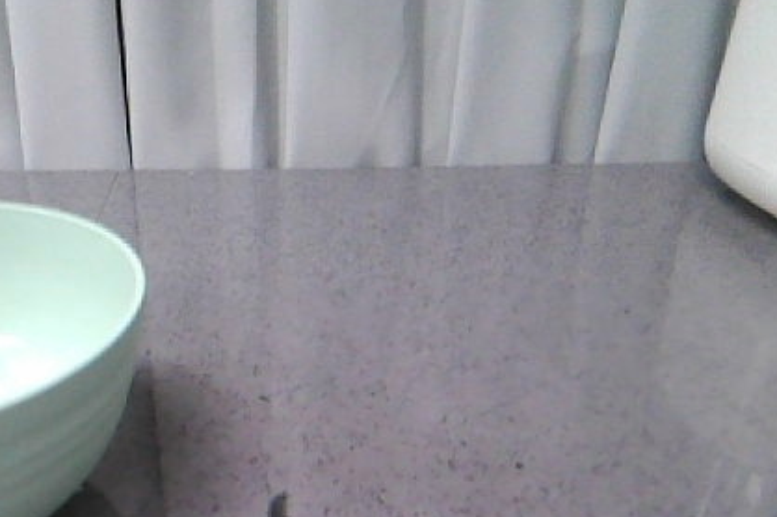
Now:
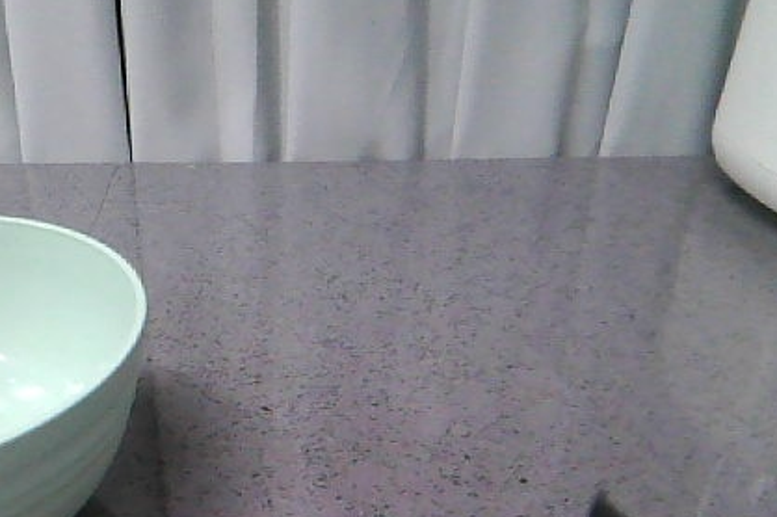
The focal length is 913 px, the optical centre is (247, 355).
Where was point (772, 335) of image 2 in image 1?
[766, 329]
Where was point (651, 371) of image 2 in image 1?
[646, 362]
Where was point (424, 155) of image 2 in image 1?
[421, 162]
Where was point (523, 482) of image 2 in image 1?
[519, 467]
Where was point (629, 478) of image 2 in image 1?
[624, 463]
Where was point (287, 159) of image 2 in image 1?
[285, 165]
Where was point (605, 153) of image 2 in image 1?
[599, 159]
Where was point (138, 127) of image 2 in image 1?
[139, 134]
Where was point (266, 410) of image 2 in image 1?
[264, 399]
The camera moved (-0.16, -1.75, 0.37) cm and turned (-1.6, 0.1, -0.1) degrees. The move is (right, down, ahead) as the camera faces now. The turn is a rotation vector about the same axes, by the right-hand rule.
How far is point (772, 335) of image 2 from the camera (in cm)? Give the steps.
Match in image 1: (766, 329)
Lens distortion: small
Corrected for the turn = (766, 329) rotated by (1.6, -0.1, 0.1) degrees = (765, 304)
Parallax in y = 304 - 335 = -31 px
Pixels from centre = 304 - 355 = -51 px
Depth = (focal length * move down - pixels from centre * move ahead) / parallax = (913 * (-1.75) - (-51) * 0.37) / (-31) = (-1597.75 - (-18.87)) / (-31) = -1578.88 / (-31) = 50.9 cm
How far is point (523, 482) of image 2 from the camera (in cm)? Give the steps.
Match in image 1: (519, 467)
Lens distortion: small
Corrected for the turn = (519, 467) rotated by (1.6, -0.1, 0.1) degrees = (516, 442)
Parallax in y = 442 - 482 = -40 px
Pixels from centre = 442 - 355 = 87 px
Depth = (focal length * move down - pixels from centre * move ahead) / parallax = (913 * (-1.75) - 87 * 0.37) / (-40) = (-1597.75 - 32.19) / (-40) = -1629.94 / (-40) = 40.7 cm
